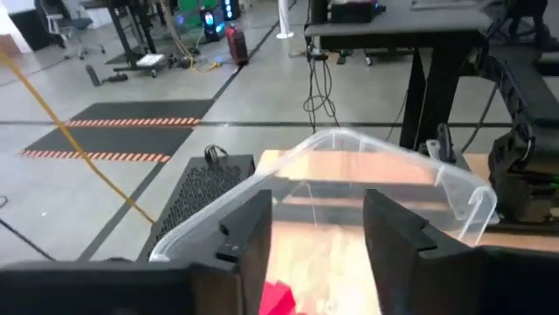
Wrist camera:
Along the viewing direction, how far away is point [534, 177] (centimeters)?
Looks like 33.7 centimetres.
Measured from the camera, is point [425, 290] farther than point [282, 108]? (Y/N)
N
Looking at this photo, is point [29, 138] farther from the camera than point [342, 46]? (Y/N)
Y
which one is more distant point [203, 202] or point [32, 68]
Looks like point [32, 68].
